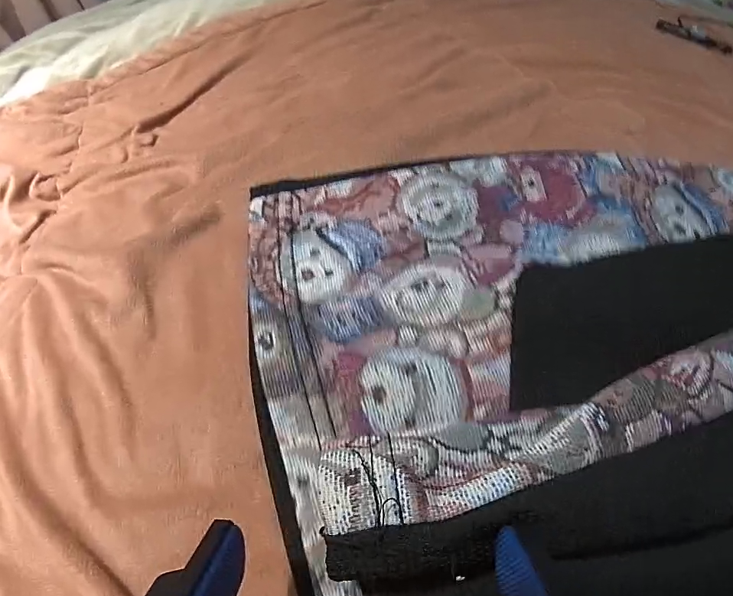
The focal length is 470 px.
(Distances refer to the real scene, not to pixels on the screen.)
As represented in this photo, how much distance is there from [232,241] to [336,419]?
0.348 feet

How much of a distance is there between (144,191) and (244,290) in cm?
13.3

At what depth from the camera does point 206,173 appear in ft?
0.863

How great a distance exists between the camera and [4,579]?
12.2cm

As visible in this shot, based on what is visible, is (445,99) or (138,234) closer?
(138,234)

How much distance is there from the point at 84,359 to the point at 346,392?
0.404 ft

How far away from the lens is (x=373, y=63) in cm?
35.6

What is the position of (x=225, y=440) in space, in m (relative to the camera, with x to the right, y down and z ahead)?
(-0.049, 0.047, 0.151)

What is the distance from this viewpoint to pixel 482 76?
12.15 inches

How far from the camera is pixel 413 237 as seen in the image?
18.6 centimetres

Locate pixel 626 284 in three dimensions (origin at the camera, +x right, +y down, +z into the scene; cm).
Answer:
(9.8, -1.0, 16.1)

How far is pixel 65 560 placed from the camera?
127 mm

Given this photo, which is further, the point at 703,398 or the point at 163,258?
the point at 163,258

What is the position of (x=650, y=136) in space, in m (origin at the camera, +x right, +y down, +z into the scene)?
(0.168, -0.108, 0.239)

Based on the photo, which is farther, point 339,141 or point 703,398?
point 339,141

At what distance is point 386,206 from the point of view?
199 mm

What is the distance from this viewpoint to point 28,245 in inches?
10.59

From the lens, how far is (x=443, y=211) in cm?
19.3

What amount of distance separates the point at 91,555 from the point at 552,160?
25.6 cm

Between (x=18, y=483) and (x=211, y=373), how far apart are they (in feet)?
0.339

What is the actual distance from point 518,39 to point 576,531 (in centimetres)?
41.1

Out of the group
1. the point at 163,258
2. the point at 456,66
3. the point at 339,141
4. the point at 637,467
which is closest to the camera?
the point at 637,467

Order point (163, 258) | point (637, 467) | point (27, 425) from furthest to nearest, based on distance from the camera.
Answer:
point (163, 258) > point (27, 425) > point (637, 467)
